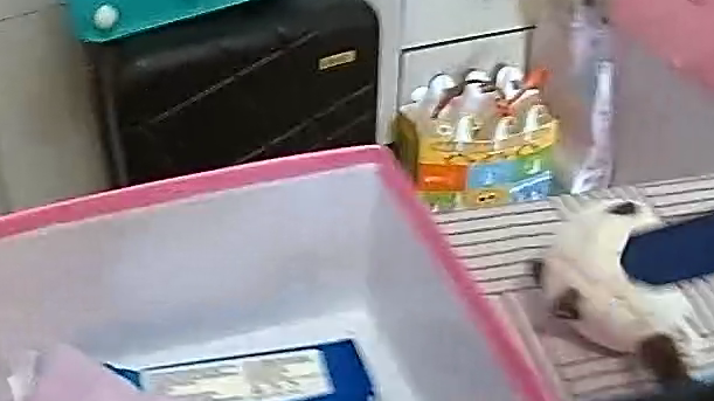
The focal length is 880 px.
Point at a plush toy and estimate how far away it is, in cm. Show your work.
Location: (638, 320)
Endpoints: (580, 211), (637, 356)
Span in pixels = √((637 - 580)² + (356 - 211)²) = 156 px
Physical span ≈ 8.0 cm
Distance = focal length × physical span / span in pixels = 880 × 8.0 / 156 = 45.1 cm
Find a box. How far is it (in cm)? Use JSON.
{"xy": [307, 246], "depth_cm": 41.8}
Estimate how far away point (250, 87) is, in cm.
96.9
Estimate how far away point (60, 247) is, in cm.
36.7
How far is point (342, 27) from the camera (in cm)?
97.9
